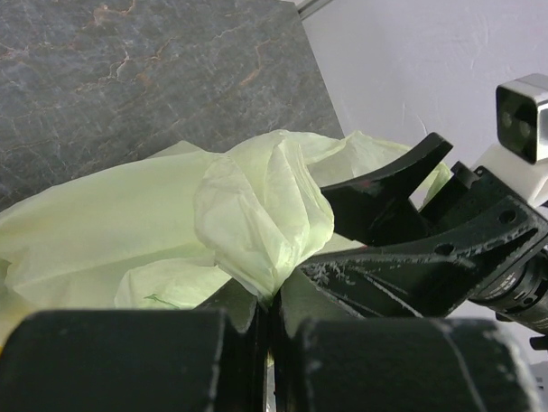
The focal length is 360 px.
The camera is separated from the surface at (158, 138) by 46.1cm.
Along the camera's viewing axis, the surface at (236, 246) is 11.9cm out.
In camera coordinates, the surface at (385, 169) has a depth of 25.9cm.
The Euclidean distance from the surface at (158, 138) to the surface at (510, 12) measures 65.2cm.
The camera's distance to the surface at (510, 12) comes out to 62.3cm.
